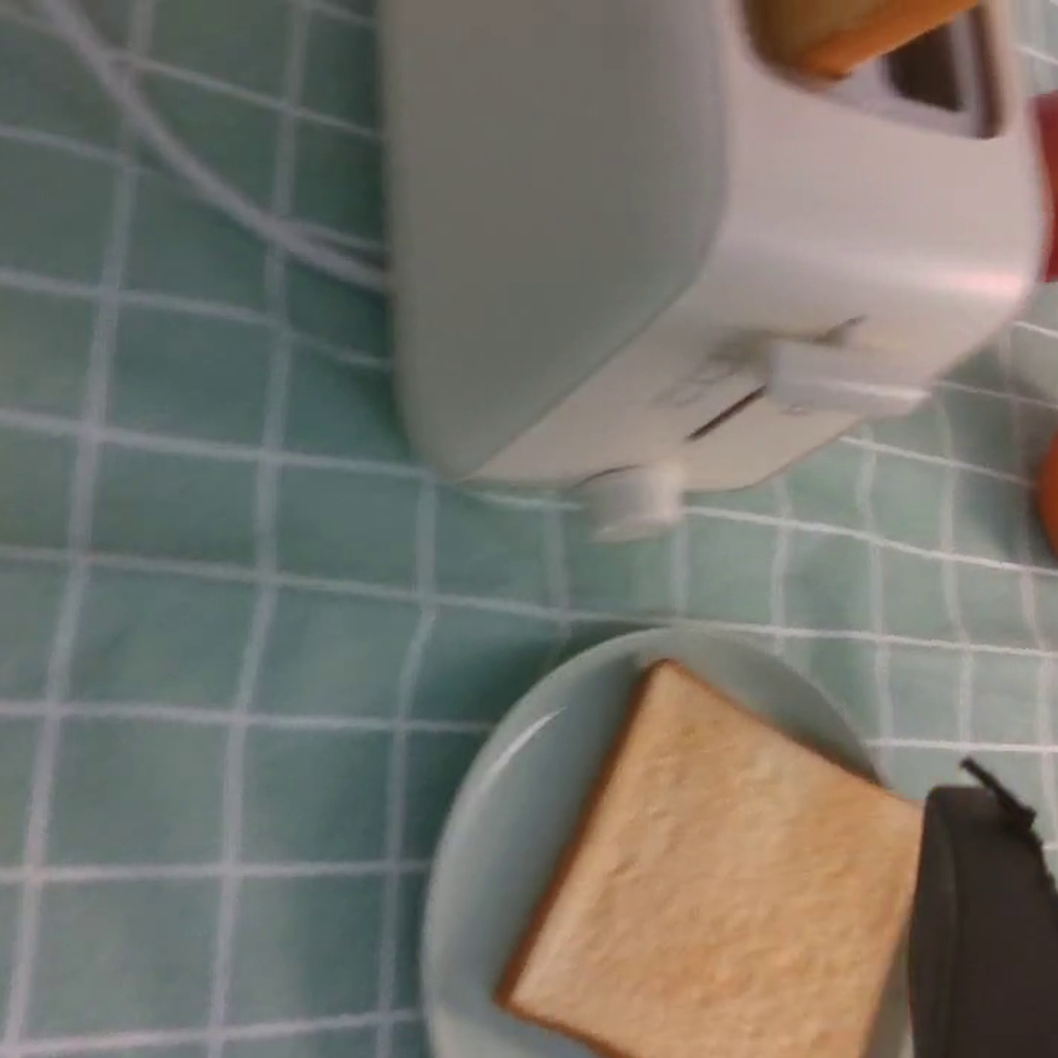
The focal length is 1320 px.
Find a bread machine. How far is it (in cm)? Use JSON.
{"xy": [714, 244], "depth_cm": 29.9}
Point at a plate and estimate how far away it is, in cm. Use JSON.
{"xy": [517, 805], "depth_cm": 39.7}
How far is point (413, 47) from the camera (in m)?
0.39
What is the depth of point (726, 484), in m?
0.46
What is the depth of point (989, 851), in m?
0.10
